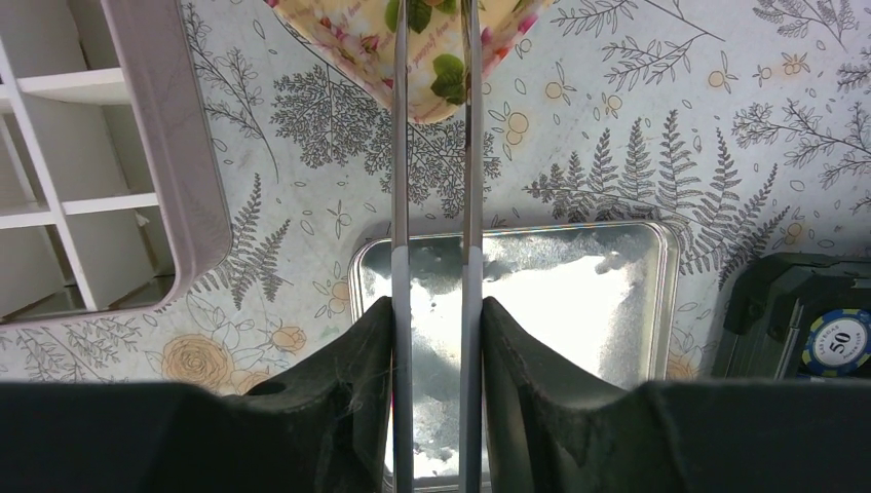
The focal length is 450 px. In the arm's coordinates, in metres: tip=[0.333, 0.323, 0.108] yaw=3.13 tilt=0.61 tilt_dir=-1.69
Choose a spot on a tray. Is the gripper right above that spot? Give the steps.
Tray: pixel (349, 28)
Spot straight below the gripper: (425, 237)
Gap right in the picture ≈ -0.034 m
Gap up in the picture ≈ 0.105 m
Picture right, in the arm's axes = (cos(yaw), sin(yaw)) = (cos(3.13), sin(3.13)) = (-1.000, 0.012)
Picture up, in the arm's axes = (-sin(yaw), cos(yaw)) = (-0.012, -1.000)
Move = gap right · picture right + gap up · picture up = -0.034 · (-1.000, 0.012) + 0.105 · (-0.012, -1.000) = (0.033, -0.105) m
New position = tip + move = (0.333, 0.323) + (0.033, -0.105) = (0.366, 0.218) m
Length of the move = √(0.033² + (-0.105)²) = 0.110 m
Lined up (within 0.02 m)? 0.110 ≥ 0.02, so no
